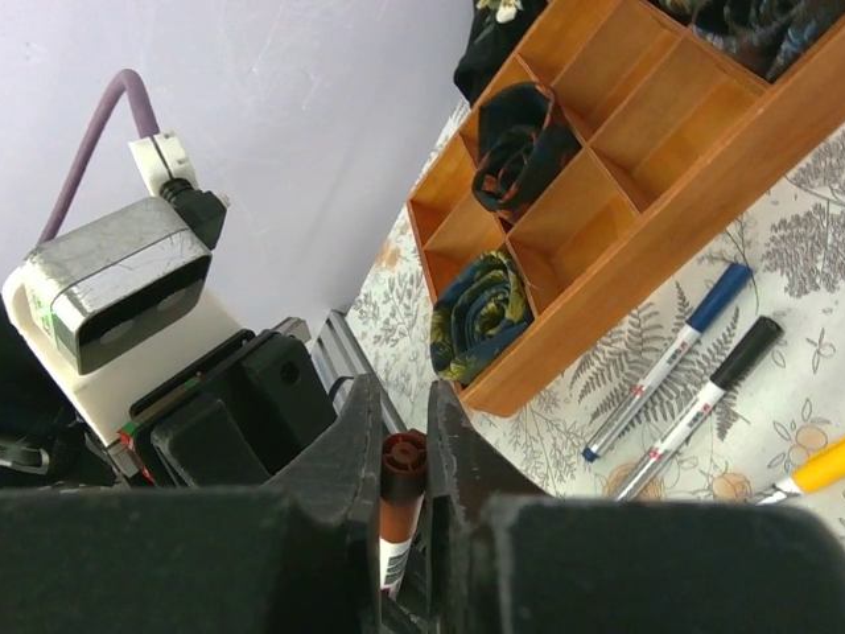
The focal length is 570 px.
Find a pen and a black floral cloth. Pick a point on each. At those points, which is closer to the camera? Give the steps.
Pen: at (730, 283), depth ≈ 30.3 cm
Black floral cloth: at (540, 151), depth ≈ 37.8 cm
Compare the depths: 30.3 < 37.8
Answer: pen
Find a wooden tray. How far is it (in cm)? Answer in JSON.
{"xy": [696, 132], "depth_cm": 36.0}
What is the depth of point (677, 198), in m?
0.305
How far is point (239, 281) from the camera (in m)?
0.728
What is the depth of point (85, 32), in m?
0.561
